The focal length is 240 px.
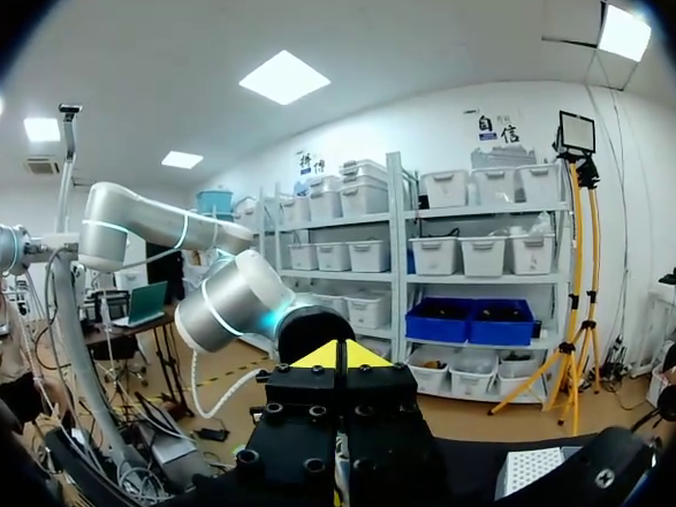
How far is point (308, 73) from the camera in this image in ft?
5.299

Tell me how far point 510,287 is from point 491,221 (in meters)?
0.563

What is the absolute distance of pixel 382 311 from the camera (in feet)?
5.799

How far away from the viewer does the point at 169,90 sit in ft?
4.758

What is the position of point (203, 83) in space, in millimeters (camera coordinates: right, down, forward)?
(-1210, -1508, 1519)

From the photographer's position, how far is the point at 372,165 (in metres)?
1.743

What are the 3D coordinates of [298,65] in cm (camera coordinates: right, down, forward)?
(-32.1, -149.7, 149.1)

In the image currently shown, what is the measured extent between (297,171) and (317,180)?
96.1 cm

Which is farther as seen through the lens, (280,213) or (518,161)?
(280,213)

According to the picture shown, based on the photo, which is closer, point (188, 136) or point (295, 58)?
point (295, 58)

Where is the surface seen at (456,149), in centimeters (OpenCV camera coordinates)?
(101.1, -89.5, 176.9)

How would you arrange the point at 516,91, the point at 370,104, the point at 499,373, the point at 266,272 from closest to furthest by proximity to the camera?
the point at 266,272, the point at 499,373, the point at 516,91, the point at 370,104

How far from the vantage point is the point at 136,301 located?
40.45 inches

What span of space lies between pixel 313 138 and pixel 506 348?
2.786 metres

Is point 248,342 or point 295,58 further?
point 248,342

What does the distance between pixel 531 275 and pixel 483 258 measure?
0.334m

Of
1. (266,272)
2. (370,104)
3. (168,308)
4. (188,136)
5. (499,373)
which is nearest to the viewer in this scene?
(266,272)

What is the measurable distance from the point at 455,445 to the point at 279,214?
2.244m

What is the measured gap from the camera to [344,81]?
1.798 metres

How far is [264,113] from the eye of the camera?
227.6cm

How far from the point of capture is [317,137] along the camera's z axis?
8.609 ft

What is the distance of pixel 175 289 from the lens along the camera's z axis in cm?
422.8

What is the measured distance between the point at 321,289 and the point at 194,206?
3793 mm
